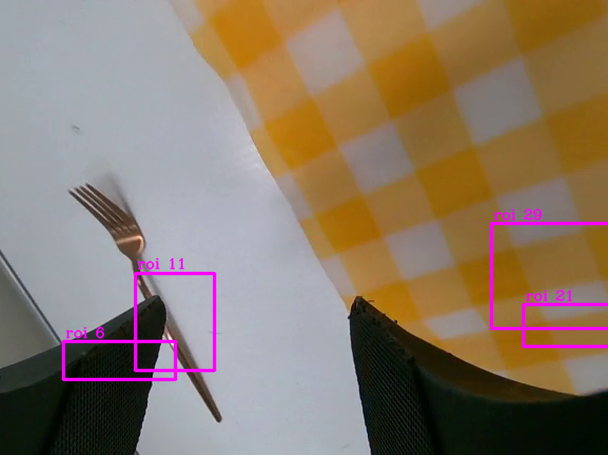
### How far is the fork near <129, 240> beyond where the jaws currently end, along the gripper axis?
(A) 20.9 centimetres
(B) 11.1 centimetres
(B) 11.1 centimetres

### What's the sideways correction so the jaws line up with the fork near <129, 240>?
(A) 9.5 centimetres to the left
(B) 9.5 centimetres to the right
(A) 9.5 centimetres to the left

